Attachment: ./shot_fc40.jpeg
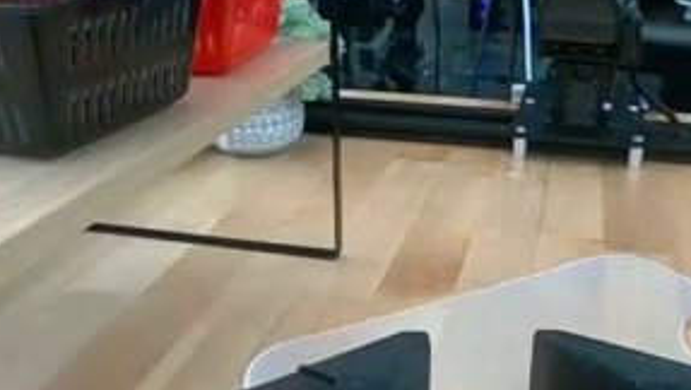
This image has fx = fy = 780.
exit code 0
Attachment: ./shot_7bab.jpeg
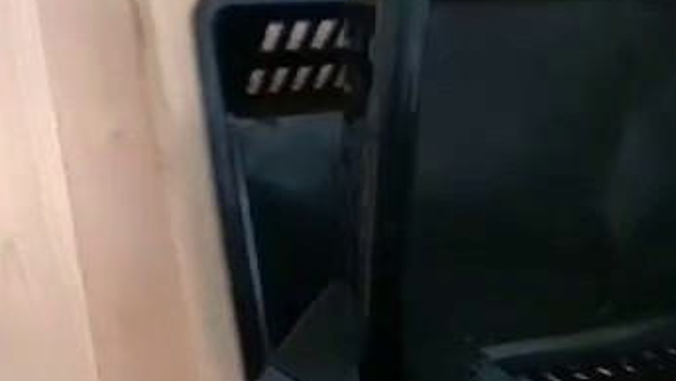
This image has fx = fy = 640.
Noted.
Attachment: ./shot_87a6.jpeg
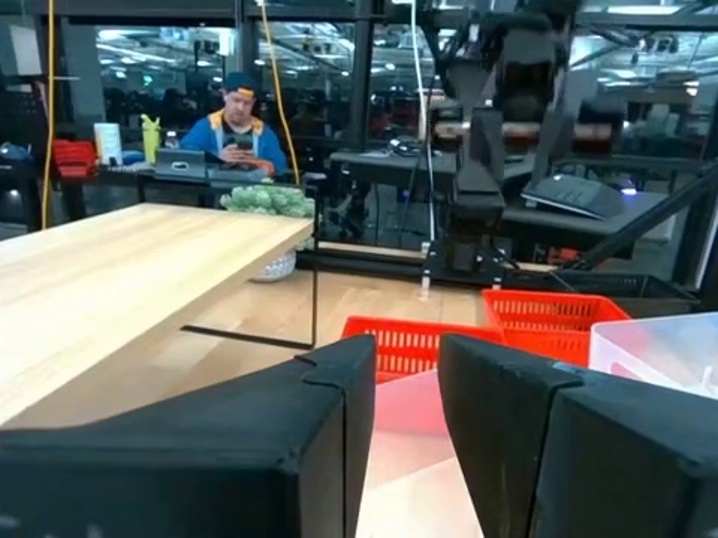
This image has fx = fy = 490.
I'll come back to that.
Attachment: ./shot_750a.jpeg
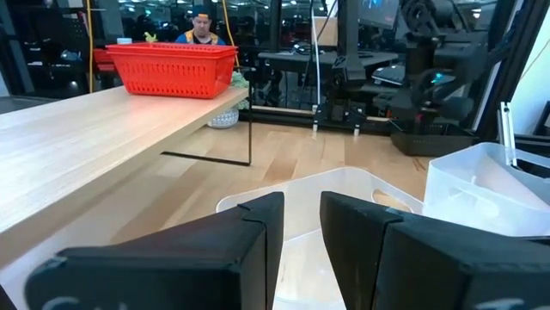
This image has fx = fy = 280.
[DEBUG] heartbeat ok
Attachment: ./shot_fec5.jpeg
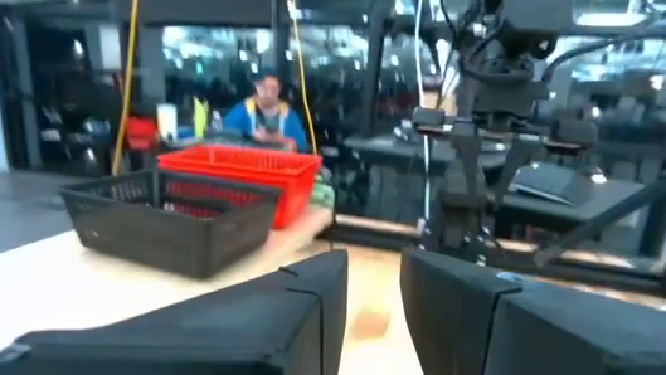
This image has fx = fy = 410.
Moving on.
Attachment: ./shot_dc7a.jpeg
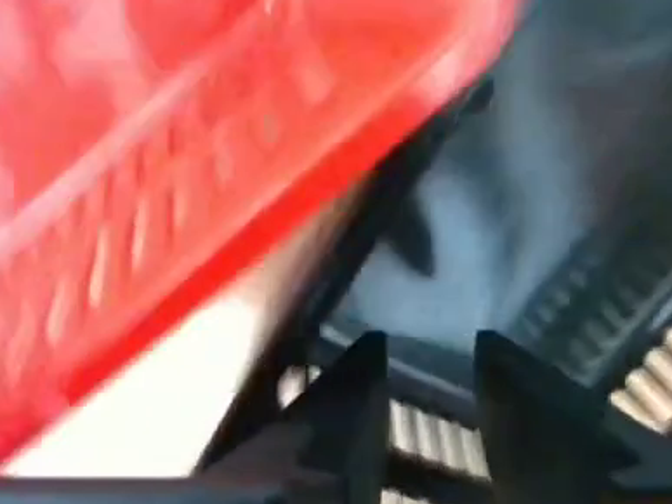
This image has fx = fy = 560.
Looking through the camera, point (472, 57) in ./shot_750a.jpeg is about 46.2 cm away.
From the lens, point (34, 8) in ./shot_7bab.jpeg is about 33.2 cm away.
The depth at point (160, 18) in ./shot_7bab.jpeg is 35.4 cm.
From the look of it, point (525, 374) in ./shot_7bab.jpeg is 19.6 cm from the camera.
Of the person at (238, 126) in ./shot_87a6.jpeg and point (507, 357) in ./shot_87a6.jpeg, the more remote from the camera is the person at (238, 126) in ./shot_87a6.jpeg.
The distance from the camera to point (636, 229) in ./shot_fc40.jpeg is 60.2 cm.
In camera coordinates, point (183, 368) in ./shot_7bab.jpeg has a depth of 32.3 cm.
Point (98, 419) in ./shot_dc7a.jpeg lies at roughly 13.0 cm from the camera.
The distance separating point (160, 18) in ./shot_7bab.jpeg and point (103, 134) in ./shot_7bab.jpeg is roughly 7.4 cm.
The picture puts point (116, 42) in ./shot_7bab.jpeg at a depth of 34.3 cm.
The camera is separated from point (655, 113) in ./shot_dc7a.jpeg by 12.3 cm.
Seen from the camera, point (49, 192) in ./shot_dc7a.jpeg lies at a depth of 11.1 cm.
